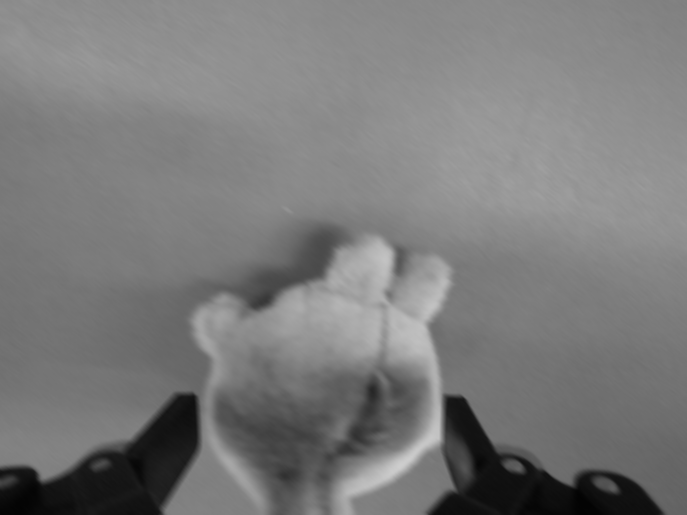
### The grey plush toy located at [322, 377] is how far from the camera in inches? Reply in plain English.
That's 5.6 inches.

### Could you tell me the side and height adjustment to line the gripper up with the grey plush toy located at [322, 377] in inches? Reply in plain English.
0.1 inches right and 1.0 inches up in the gripper's own frame.

